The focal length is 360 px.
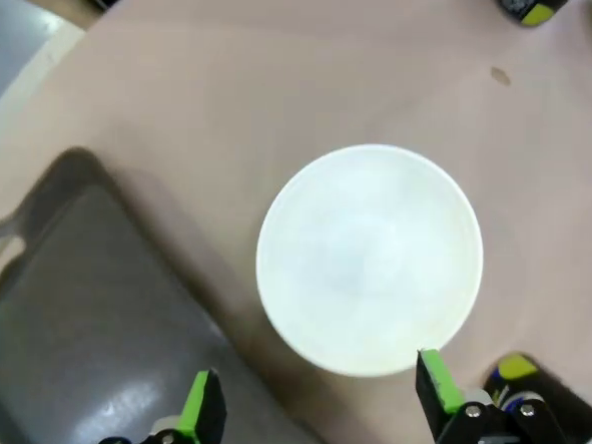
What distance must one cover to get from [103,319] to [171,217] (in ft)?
0.30

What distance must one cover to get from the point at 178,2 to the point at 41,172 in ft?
0.54

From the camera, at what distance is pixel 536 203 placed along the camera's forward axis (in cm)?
20.8

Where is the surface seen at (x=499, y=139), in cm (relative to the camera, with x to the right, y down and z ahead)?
(13.3, -5.5, 20.9)

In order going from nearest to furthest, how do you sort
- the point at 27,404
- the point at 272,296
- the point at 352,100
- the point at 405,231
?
the point at 272,296 < the point at 405,231 < the point at 352,100 < the point at 27,404

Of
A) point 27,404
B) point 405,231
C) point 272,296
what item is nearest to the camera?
point 272,296

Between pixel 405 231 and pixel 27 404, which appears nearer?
pixel 405 231

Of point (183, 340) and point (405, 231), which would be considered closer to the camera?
point (405, 231)

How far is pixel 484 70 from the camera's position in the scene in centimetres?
20.8

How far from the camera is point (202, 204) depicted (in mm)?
222

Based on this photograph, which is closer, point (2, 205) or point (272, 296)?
point (272, 296)

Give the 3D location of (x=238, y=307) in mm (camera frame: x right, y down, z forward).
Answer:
(-36, 53, 221)

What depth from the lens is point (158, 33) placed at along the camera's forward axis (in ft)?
0.73

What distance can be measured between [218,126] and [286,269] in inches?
4.06

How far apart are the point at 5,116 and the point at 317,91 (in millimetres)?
268

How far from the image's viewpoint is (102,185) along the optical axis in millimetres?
223

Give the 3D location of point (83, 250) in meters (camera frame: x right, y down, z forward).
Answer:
(-0.150, 0.019, 0.226)

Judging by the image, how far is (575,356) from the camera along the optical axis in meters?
0.21

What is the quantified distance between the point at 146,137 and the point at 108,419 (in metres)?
0.22

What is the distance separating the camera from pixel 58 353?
230 mm

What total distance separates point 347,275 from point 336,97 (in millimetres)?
109

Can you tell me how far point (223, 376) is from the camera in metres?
0.22

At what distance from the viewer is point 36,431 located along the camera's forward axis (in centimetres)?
23.7
